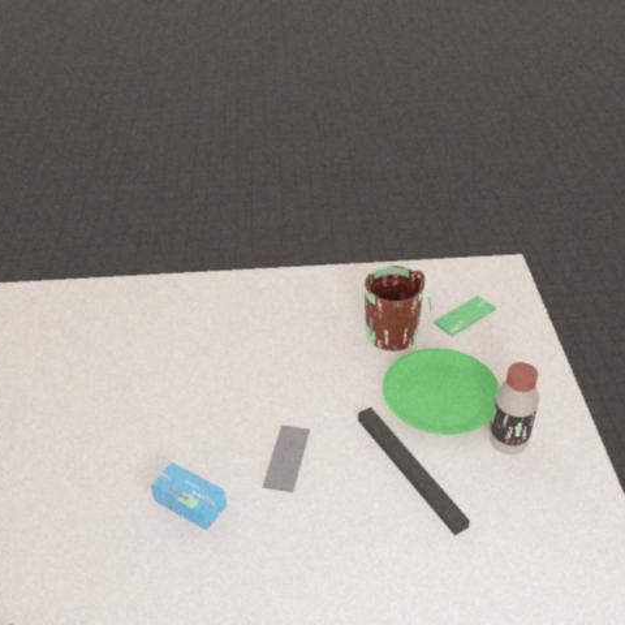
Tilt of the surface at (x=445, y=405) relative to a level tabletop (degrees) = 0
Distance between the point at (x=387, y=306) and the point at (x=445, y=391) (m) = 0.12
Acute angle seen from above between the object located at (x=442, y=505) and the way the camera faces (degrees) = 29
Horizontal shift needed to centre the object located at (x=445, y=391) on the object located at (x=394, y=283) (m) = 0.12
